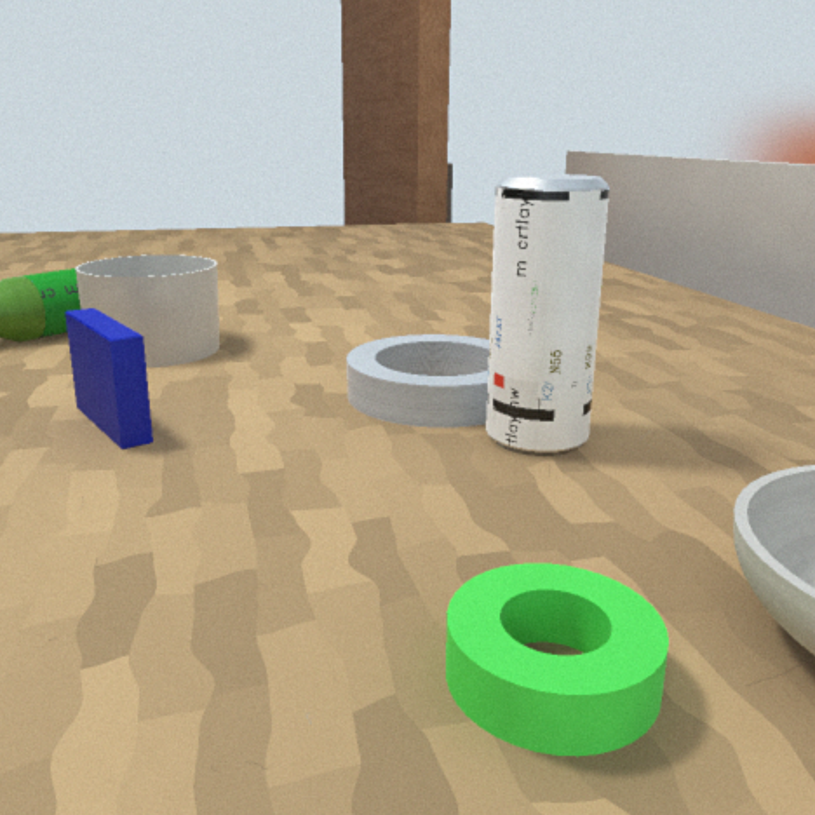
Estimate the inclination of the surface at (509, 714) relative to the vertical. approx. 0 degrees
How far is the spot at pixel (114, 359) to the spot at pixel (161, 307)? approx. 0.145m
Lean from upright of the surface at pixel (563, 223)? approx. 0 degrees
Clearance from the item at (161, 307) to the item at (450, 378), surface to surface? approx. 0.122m
